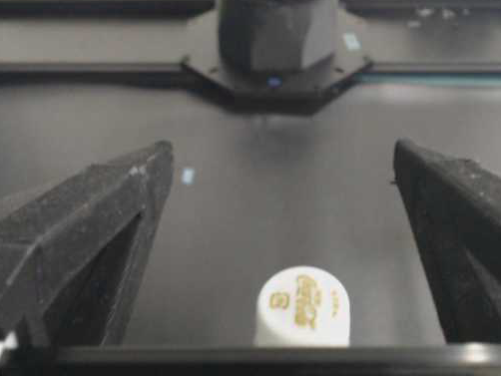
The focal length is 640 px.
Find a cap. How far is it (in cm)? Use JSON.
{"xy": [302, 304], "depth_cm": 17.5}
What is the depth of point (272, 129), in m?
0.56
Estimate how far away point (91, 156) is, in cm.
51.1
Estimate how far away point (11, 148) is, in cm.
51.9
